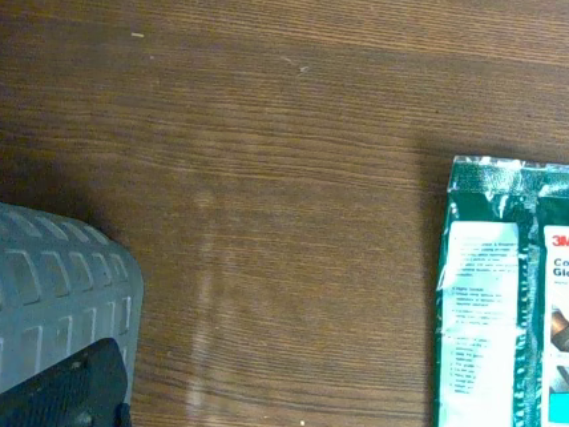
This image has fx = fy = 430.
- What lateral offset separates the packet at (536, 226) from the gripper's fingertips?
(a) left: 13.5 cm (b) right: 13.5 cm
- (b) right: 13.5 cm
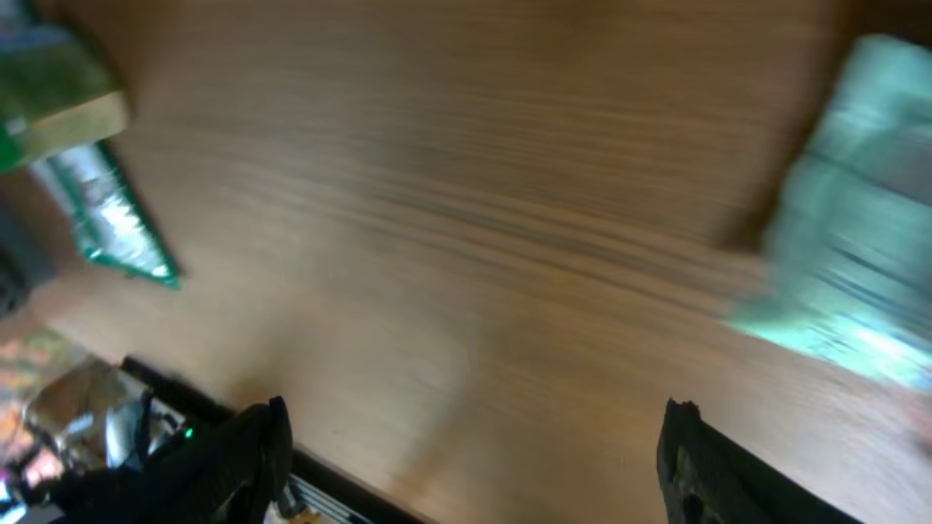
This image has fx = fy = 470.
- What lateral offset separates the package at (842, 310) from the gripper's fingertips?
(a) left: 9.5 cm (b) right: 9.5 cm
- (b) right: 9.5 cm
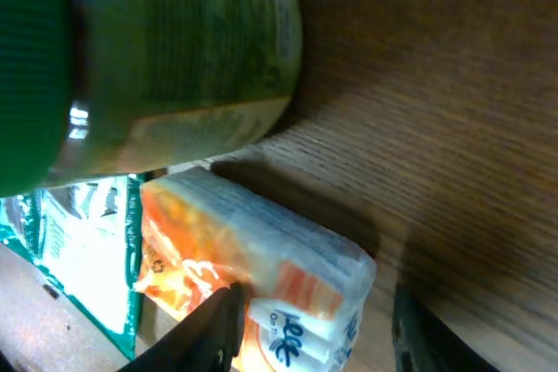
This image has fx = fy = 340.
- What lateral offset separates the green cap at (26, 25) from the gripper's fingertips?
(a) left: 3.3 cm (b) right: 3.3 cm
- (a) left: 3.3 cm
